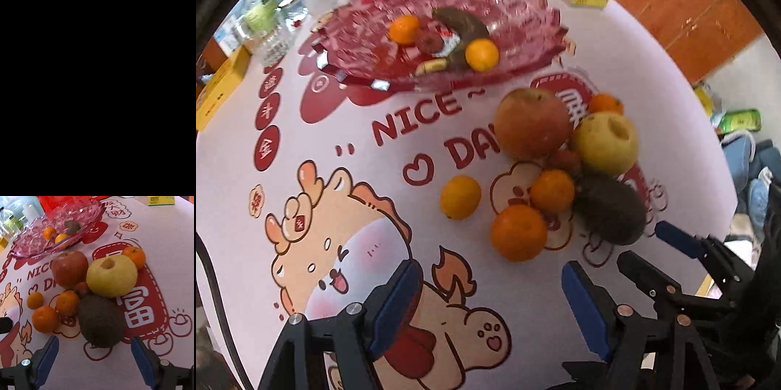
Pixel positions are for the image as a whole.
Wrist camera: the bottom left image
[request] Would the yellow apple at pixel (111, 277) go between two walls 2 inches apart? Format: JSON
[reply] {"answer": false}
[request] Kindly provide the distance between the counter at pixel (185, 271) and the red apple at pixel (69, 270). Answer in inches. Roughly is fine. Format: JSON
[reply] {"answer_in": 8}
